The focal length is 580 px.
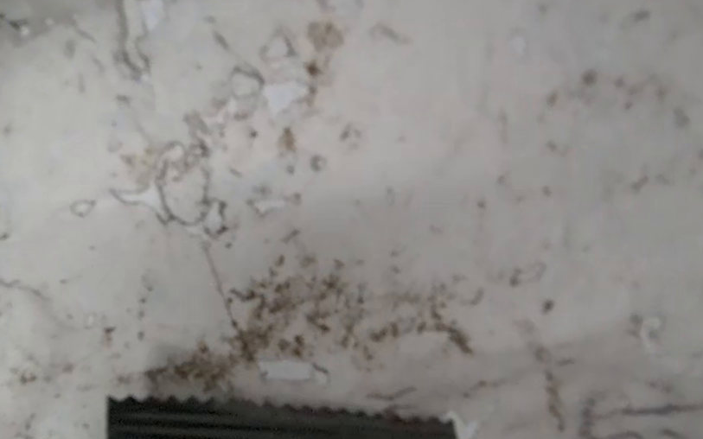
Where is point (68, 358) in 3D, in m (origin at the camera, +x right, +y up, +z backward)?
(-0.045, -0.020, -0.085)

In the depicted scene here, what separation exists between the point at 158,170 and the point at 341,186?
29mm

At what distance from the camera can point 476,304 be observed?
9.6 cm

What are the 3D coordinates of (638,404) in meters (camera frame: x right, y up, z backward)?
(0.046, -0.029, -0.100)

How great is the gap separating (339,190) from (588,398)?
5.2 centimetres

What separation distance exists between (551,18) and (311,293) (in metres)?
0.053

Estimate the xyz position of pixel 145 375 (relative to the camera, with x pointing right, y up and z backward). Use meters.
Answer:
(-0.033, -0.023, -0.087)

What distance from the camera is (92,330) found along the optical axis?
3.39 inches

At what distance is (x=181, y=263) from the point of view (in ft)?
0.291

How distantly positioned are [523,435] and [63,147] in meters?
0.085

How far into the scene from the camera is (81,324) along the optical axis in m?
0.086

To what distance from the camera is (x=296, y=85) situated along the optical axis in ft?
0.303

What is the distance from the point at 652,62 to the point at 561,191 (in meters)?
0.022

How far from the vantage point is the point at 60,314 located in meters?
0.085

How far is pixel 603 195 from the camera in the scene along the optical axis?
100 mm

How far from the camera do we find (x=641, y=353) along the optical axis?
0.329 ft

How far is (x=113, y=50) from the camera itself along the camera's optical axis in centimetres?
8.8
